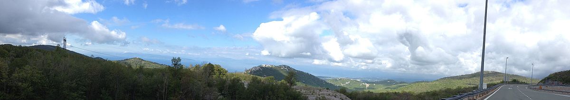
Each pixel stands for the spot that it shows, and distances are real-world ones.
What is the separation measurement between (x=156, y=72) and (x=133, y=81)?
7.57m

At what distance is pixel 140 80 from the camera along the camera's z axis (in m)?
53.0

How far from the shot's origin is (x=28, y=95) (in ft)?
118

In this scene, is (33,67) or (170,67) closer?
(33,67)

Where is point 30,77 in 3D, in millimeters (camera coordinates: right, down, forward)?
(-28642, 3102, 34969)

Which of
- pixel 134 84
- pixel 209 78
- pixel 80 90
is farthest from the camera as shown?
pixel 209 78

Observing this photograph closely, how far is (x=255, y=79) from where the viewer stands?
66000 mm

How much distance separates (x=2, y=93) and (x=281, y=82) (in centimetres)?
4407

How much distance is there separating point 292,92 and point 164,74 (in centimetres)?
2379

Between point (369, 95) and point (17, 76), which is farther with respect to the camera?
point (369, 95)

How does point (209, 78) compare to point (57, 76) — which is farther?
point (209, 78)

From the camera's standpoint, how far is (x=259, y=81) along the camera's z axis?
64.3 meters

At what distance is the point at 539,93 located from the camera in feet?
133

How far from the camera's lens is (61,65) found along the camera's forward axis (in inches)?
1556

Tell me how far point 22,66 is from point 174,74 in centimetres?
2374

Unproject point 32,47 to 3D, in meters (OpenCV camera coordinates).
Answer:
(-53.60, -0.60, 65.81)

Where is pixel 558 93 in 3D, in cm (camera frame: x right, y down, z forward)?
(3950, 631, 4488)

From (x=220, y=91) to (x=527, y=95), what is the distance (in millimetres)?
47340

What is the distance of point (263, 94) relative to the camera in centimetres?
5853

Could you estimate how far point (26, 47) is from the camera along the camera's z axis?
6144 cm

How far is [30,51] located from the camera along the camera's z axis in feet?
184

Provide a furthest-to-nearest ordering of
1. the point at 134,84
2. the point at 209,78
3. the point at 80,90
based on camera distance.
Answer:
the point at 209,78 > the point at 134,84 > the point at 80,90

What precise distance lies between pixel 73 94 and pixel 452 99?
139 feet
